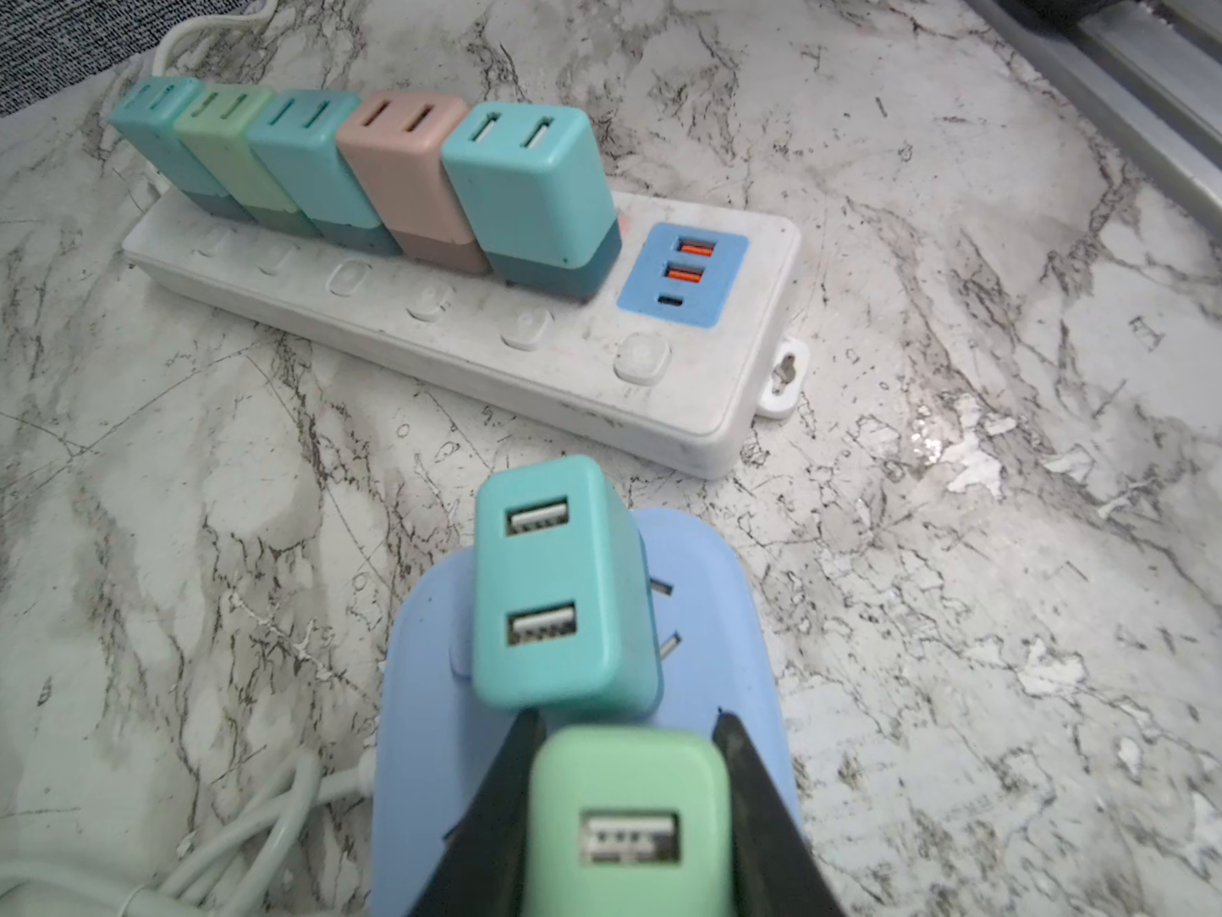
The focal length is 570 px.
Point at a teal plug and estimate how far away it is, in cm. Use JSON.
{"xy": [523, 160], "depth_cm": 14.5}
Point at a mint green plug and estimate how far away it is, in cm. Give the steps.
Location: (630, 834)
Edge pixels: (528, 821), (730, 821)
Apparent size = 730 - 528 = 202 px
Real size ≈ 2.4 cm
Depth = focal length * real size / apparent size = 570 * 2.4 / 202 = 6.8 cm
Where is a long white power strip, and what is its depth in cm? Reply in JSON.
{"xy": [641, 382], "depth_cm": 16.0}
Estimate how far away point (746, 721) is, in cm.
10.2
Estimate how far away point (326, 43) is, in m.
0.34
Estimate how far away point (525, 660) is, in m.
0.09
